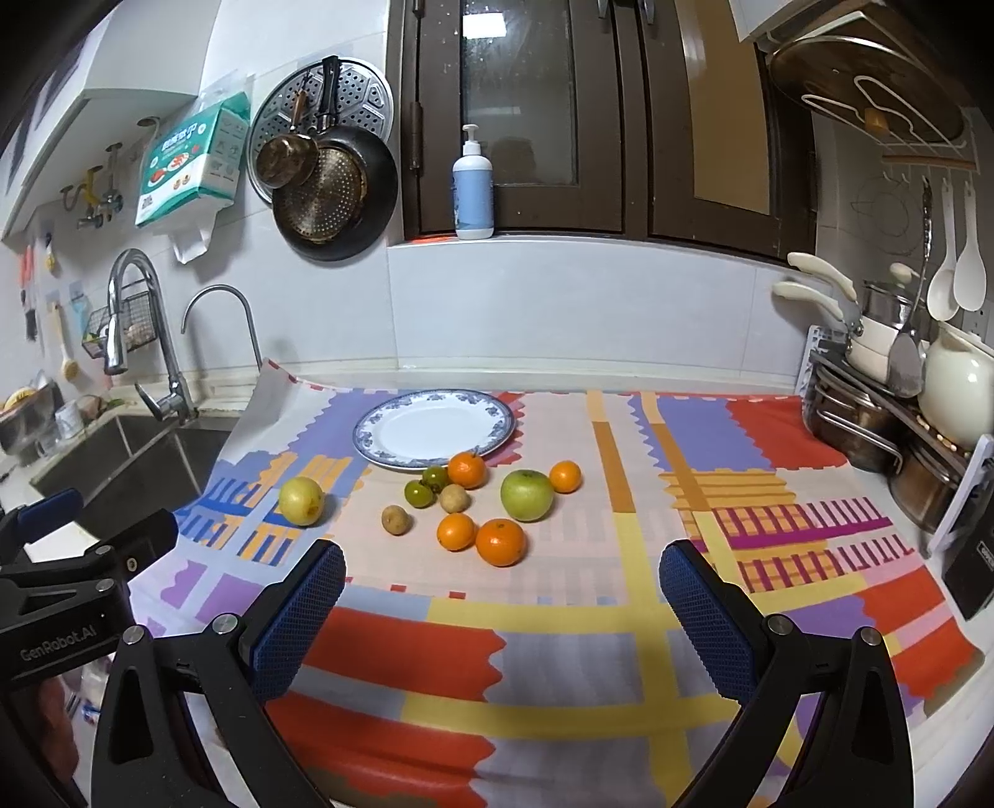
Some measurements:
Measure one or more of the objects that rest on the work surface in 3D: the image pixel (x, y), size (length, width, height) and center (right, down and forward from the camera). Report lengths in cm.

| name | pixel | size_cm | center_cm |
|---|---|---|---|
| orange tangerine | [500, 542] | [4.1, 2.5, 3.3] | [0.3, 11.8, 30.0] |
| orange tangerine | [456, 531] | [2.7, 2.7, 2.6] | [-3.5, 11.5, 31.8] |

